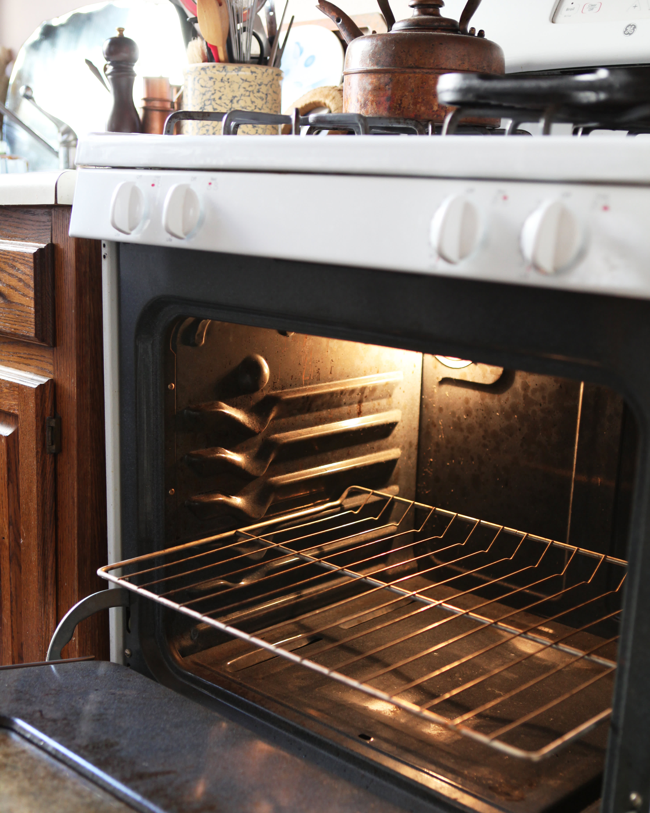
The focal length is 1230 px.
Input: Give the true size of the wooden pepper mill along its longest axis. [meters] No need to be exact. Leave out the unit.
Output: 0.2
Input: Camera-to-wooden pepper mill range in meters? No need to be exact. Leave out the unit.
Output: 2.3
